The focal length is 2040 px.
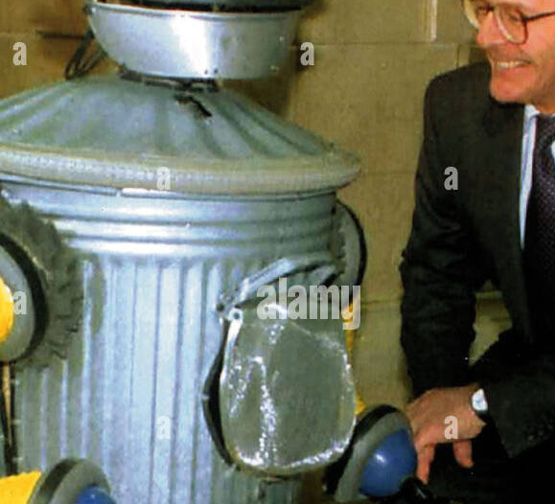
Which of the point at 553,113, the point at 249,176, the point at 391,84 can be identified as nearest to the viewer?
the point at 249,176

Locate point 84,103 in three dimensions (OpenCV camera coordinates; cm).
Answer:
(-33, -25, 350)

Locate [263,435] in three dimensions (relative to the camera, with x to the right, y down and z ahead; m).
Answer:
(-0.02, 0.31, 3.41)

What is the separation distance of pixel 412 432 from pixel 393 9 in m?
2.40

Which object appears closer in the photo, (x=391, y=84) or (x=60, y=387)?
(x=60, y=387)

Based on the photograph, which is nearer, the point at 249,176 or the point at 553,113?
the point at 249,176

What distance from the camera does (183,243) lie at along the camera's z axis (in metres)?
3.37

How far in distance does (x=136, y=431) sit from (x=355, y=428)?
44 cm

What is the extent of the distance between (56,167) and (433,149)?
1.08 meters

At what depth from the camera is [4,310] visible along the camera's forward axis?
10.8 feet

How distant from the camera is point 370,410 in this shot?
12.2 feet

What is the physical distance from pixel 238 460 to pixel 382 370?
2.68 m

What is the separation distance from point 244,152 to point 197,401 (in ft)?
1.40

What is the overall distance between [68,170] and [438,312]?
114 cm

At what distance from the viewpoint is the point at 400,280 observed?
6193mm

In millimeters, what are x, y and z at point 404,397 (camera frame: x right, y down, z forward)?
(382, 435, 6094)

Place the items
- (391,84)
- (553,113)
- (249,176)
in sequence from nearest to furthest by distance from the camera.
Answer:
1. (249,176)
2. (553,113)
3. (391,84)

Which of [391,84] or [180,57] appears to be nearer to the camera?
[180,57]

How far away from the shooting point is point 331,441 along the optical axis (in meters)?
3.50

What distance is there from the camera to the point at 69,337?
3395 millimetres

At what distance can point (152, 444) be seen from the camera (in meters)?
3.45

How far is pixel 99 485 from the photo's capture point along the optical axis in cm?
331

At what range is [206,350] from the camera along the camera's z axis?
134 inches
